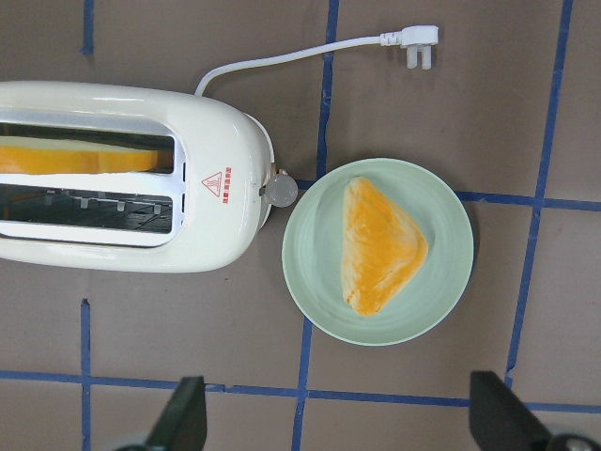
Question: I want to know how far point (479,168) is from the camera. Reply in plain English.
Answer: Point (479,168) sits about 0.465 m away.

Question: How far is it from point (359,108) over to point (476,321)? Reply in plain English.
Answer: approx 0.273 m

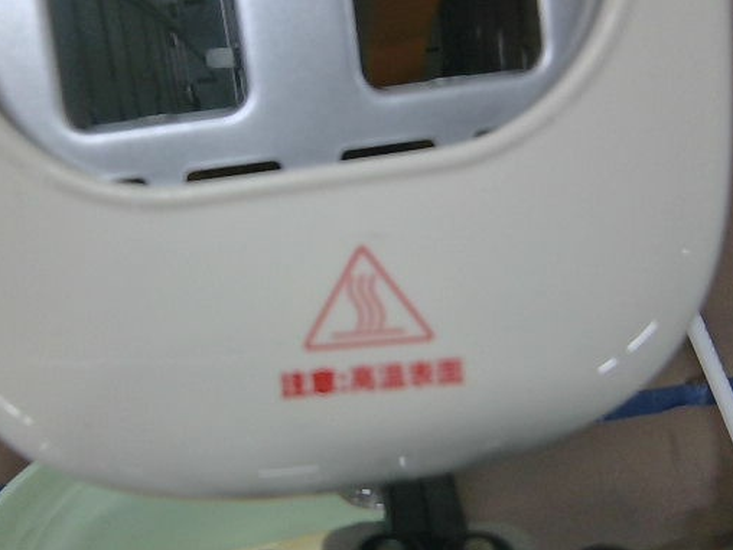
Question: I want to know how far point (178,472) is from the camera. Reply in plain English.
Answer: Point (178,472) sits about 0.099 m away.

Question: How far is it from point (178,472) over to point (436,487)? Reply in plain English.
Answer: approx 0.060 m

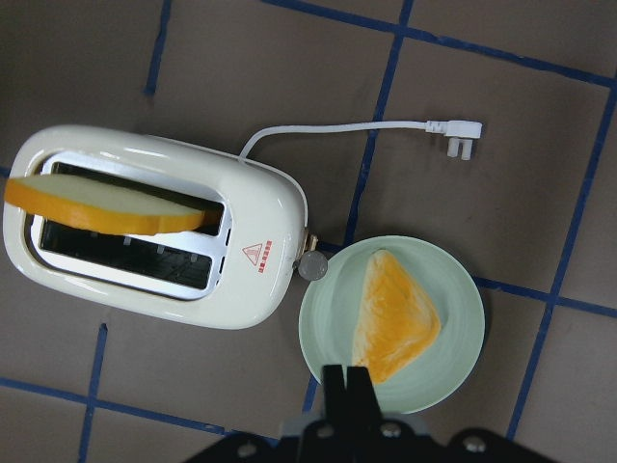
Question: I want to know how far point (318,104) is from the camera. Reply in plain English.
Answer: Point (318,104) sits about 0.478 m away.

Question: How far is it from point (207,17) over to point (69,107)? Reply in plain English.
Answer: approx 0.178 m

